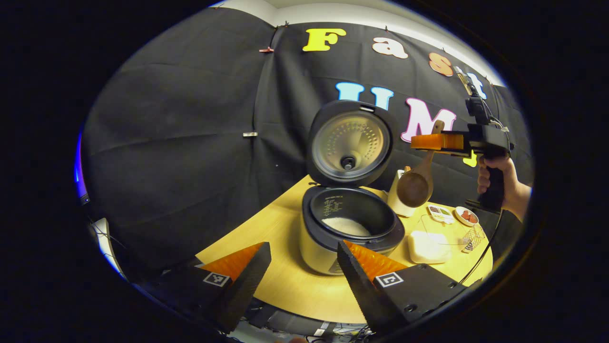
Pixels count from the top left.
Camera-to-rice cooker near (328, 247) range, in metres? No need to be exact. Tell me briefly.
0.22 meters, roughly.
From the camera, how far is the inner pot near (346, 226), in metres? No need to be exact. Tell me briefly.
Somewhere near 0.41 meters.
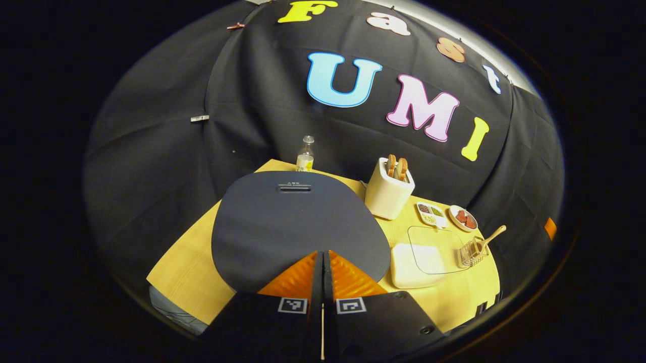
Camera-to-spot at pixel (251, 105) range, in metres? No need to be exact. Tell me briefly.
0.61 meters, roughly.
From the camera, how far is the spot at pixel (205, 253), in metres? No need to be exact. Tell me briefly.
Somewhere near 0.27 meters.
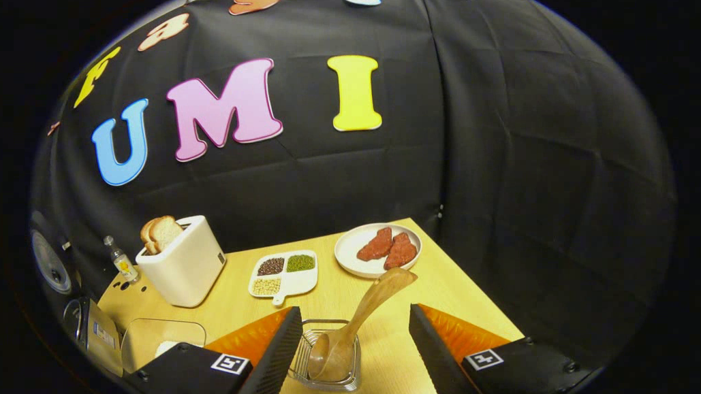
Camera-to-spot at pixel (370, 57) range, in metres? No need to be exact. Tell me briefly.
0.64 meters, roughly.
From the camera, how far is the spot at pixel (517, 190), in metres? No need to be exact. Tell me briefly.
Somewhere near 0.57 meters.
